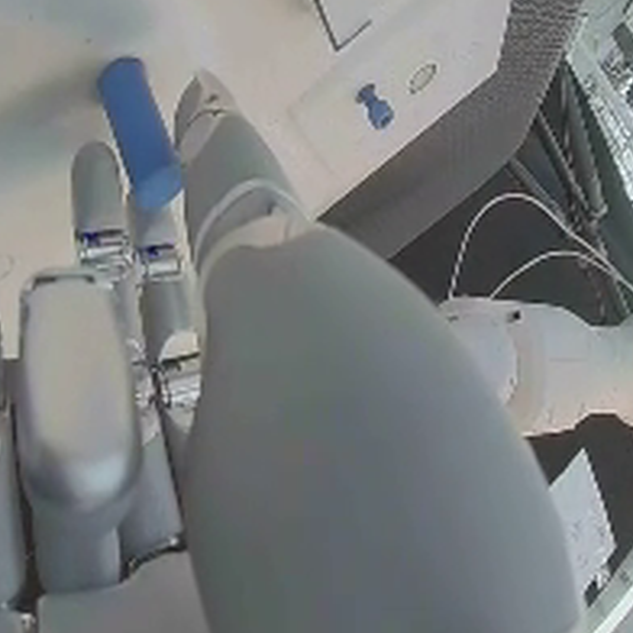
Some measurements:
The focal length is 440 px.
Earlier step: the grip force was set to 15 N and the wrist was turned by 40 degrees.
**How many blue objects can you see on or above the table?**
There are two.

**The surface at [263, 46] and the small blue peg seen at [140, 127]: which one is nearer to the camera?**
The small blue peg seen at [140, 127].

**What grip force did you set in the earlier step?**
15 N

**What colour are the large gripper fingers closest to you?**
Grey

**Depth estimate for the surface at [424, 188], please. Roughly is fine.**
491 mm.

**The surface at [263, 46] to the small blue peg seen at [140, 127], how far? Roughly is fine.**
72 mm.

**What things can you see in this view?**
Robot hand, cylinder, small peg-like object, table, white cables

